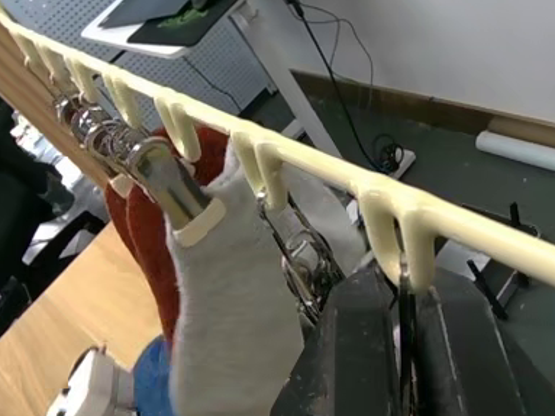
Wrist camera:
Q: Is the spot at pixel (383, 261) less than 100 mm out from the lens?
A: yes
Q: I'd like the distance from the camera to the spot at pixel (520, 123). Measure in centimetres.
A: roughly 119.8 cm
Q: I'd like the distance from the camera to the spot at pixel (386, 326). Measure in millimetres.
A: roughly 71 mm
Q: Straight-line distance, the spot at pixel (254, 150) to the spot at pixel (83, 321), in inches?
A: roughly 21.5 in
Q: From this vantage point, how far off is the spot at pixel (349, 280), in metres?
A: roughly 0.081 m
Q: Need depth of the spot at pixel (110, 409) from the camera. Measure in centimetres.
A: roughly 28.3 cm
